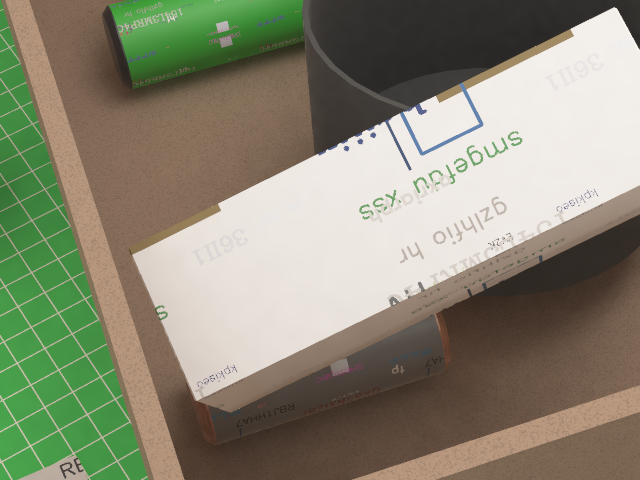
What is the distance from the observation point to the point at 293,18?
0.947 m

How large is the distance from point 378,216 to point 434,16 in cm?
28.7

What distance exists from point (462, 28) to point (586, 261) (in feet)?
0.622

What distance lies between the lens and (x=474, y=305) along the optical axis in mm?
857

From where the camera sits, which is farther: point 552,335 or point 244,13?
point 244,13

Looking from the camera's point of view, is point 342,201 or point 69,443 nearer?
point 342,201

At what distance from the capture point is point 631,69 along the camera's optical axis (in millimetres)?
642

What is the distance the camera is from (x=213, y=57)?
0.948 metres

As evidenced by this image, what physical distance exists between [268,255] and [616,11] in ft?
0.584

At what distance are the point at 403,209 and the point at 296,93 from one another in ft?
1.068

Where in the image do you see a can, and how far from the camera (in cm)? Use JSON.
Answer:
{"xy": [194, 34], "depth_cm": 93.5}

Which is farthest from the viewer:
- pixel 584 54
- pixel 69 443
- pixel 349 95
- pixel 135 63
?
pixel 135 63

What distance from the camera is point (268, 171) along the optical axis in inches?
36.30

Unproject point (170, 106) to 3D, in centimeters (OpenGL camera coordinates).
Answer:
(-9.2, 8.3, -95.7)

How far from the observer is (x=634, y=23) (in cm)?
85.8

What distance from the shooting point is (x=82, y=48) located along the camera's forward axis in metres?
0.991

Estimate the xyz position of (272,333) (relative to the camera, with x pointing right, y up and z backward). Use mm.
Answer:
(-20, -39, -646)

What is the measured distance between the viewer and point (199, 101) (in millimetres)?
958
